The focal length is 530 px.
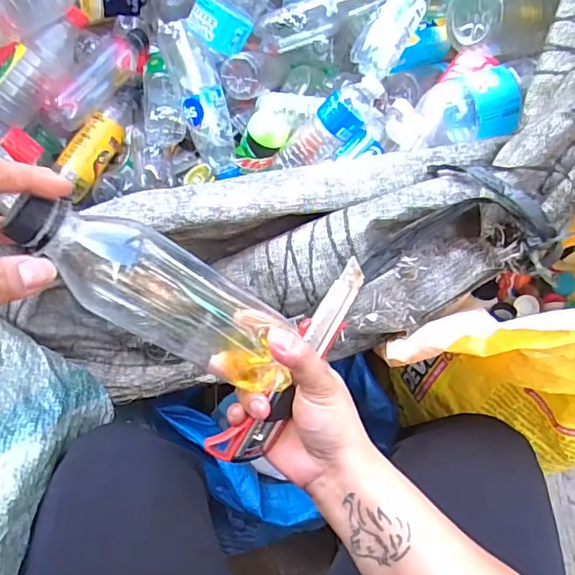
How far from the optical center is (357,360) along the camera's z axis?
0.746 m

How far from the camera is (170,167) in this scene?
30.45 inches

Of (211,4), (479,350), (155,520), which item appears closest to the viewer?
(479,350)

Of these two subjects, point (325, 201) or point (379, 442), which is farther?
point (379, 442)

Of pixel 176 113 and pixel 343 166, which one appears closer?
pixel 343 166

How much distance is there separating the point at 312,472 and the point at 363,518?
0.139ft

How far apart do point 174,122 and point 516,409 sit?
572 millimetres

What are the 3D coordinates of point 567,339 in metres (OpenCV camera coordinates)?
(0.209, 0.039, 0.395)

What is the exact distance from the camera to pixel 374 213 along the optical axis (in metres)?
0.509

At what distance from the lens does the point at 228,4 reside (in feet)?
2.429

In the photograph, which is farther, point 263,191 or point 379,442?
point 379,442

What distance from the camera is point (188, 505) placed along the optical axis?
1.671 ft

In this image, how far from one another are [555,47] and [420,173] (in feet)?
0.568

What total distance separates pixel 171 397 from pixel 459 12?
0.571 m

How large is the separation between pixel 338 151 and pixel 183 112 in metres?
0.222

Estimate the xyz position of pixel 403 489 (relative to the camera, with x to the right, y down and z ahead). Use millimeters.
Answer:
(74, 129, 335)

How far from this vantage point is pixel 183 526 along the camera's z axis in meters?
0.498

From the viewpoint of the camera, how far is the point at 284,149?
72.6 cm

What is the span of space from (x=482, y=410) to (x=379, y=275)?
0.246 metres

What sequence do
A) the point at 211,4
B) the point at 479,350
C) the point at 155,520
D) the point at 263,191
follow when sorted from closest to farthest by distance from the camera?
the point at 479,350 → the point at 155,520 → the point at 263,191 → the point at 211,4

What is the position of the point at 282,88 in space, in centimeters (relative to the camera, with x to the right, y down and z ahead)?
(-0.8, -31.6, 83.9)

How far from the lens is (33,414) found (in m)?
0.514

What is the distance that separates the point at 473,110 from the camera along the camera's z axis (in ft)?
1.926
